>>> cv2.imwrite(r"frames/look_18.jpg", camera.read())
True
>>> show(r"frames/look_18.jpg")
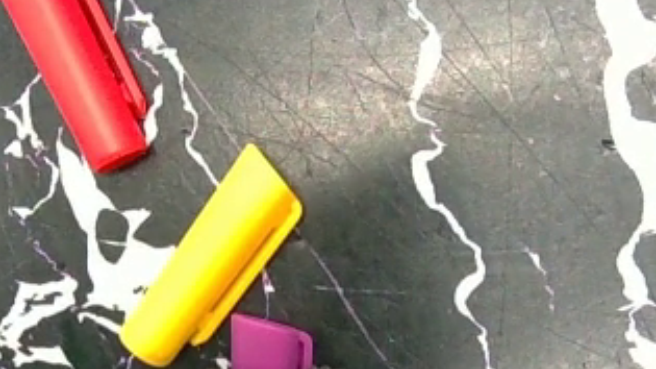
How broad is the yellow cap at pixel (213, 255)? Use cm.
1.5 cm.
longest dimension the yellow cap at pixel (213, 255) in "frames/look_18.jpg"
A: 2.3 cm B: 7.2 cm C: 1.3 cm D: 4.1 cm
D
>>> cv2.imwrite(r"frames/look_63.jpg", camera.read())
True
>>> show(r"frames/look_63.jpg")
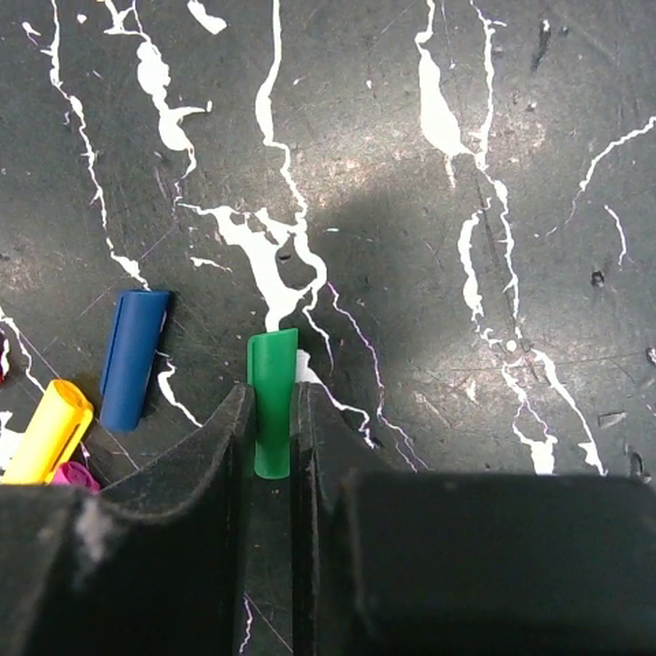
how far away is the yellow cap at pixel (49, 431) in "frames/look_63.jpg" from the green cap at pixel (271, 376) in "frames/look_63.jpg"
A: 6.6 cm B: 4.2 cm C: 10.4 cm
A
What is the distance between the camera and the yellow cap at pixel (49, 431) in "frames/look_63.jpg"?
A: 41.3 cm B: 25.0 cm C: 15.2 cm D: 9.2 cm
C
